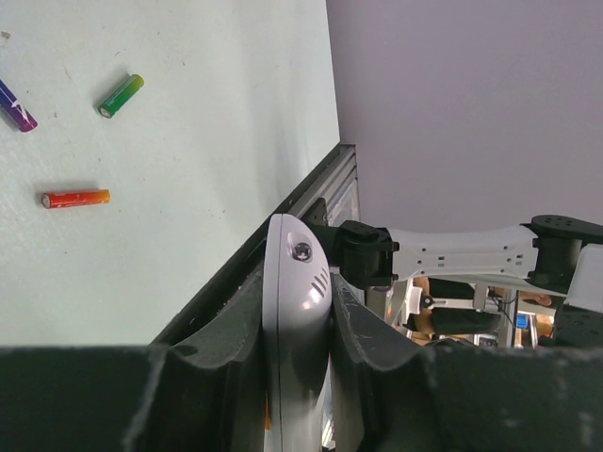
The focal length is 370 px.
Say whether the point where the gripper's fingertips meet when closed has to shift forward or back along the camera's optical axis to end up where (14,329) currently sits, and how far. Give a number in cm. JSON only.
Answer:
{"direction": "forward", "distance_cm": 7.8}

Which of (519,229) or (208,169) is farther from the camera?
(519,229)

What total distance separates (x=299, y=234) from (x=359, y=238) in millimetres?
411

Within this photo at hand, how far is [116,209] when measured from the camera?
11.21 inches

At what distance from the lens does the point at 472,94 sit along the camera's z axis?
2.161ft

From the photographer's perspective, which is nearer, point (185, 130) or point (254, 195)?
point (185, 130)

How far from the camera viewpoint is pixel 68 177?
9.76 inches

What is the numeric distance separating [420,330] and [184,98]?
5.023 ft

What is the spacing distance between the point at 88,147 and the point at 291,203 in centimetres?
33.3

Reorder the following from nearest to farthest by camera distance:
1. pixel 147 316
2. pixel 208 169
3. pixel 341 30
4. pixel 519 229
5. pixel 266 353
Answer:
pixel 266 353
pixel 147 316
pixel 208 169
pixel 519 229
pixel 341 30

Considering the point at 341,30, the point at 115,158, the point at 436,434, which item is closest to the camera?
the point at 436,434

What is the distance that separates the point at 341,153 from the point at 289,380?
697mm

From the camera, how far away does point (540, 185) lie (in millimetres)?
696

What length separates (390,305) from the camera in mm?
1152

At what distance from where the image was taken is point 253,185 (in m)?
0.46

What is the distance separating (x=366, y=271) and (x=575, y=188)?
0.47 meters

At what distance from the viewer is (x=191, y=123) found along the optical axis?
0.35m

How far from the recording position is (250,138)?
44.2 centimetres

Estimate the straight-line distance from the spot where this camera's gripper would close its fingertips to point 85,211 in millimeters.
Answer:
194

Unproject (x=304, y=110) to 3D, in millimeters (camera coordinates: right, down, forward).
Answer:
(0, -184, 570)

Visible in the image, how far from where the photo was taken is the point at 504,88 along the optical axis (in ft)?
2.08

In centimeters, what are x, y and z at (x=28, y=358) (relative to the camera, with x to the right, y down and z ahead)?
(-2.5, 1.2, 3.3)

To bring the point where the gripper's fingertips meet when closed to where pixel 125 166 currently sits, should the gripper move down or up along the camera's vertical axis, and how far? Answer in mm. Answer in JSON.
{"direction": "up", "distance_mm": 67}

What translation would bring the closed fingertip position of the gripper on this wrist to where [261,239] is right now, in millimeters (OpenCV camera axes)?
(-56, -3, 343)

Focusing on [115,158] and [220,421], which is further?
[115,158]

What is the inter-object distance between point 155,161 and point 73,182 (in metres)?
0.08

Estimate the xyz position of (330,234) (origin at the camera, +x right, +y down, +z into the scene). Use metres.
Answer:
(0.038, 0.008, 0.551)
